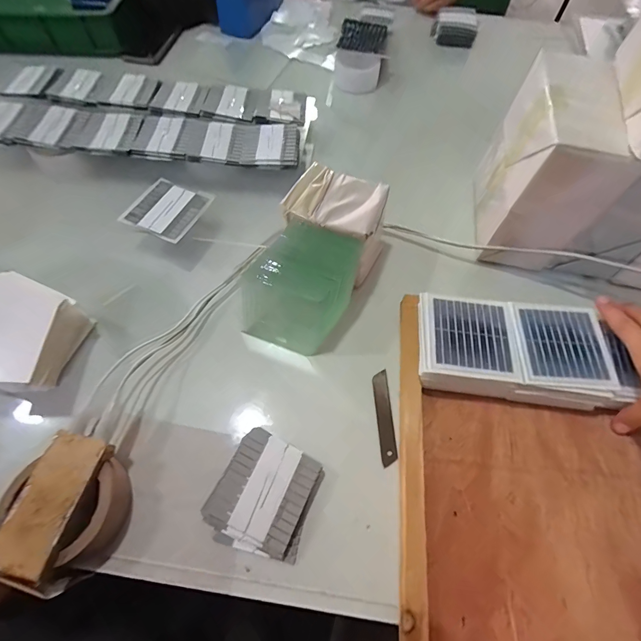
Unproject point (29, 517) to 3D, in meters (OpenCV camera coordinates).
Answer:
(-0.241, 0.163, 0.287)

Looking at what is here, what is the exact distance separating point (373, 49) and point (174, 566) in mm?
840

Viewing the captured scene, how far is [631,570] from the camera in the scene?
31.7 cm

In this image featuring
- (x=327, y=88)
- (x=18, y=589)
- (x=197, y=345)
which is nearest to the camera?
(x=18, y=589)

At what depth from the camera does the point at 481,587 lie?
313 mm

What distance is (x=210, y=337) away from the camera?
0.424 m

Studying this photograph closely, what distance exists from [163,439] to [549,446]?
411mm

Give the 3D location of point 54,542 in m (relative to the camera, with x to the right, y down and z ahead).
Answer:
(-0.216, 0.180, 0.282)

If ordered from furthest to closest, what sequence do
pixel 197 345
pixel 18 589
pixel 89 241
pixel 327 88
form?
1. pixel 327 88
2. pixel 89 241
3. pixel 197 345
4. pixel 18 589

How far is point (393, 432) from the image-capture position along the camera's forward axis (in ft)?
1.239

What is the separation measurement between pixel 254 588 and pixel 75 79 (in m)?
0.757

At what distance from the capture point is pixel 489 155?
1.710 ft

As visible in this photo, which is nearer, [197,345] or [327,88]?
[197,345]

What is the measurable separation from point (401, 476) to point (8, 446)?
0.409 metres

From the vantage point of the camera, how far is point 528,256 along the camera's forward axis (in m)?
0.465

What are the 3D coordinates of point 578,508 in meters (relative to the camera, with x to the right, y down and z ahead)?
(0.254, 0.185, 0.342)

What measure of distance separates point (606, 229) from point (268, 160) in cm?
43.8

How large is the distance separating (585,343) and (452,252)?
20.1 cm

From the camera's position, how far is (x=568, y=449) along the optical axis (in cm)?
37.0

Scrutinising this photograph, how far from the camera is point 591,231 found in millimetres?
414

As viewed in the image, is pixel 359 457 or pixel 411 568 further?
pixel 359 457

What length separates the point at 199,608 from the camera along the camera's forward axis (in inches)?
11.63
